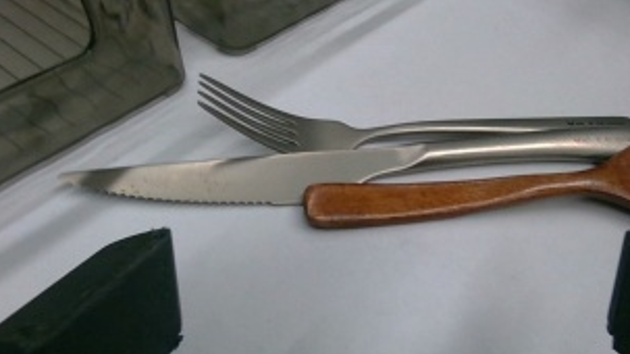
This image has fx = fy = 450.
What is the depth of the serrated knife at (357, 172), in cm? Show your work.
True size ≈ 19.8 cm
Opposite edges: (110, 193), (618, 150)
Size in pixels = √((618 - 110)² + (193 - 150)²) = 510 px
Distance = focal length × true size / size in pixels = 450 × 19.8 / 510 = 17.5 cm
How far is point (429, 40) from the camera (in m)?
0.24
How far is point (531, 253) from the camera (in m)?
0.16
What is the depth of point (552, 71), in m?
0.23
